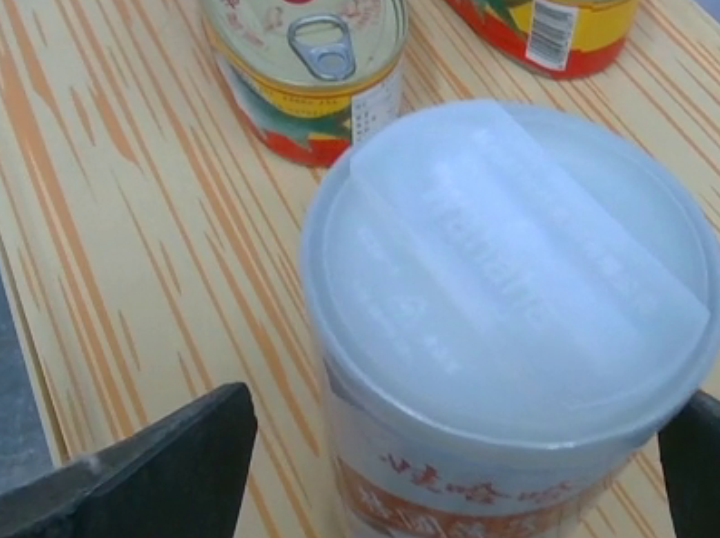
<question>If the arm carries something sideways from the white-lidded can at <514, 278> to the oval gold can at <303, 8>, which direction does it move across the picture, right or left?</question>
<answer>left</answer>
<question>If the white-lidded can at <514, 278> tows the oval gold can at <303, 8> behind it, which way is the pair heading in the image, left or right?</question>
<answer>right</answer>
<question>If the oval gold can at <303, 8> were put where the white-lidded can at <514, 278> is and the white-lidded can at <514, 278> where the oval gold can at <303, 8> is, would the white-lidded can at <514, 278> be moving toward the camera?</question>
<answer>no</answer>
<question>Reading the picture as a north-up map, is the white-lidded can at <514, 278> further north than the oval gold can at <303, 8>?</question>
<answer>no</answer>
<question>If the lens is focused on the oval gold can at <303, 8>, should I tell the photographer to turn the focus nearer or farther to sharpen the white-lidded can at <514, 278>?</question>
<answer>nearer</answer>
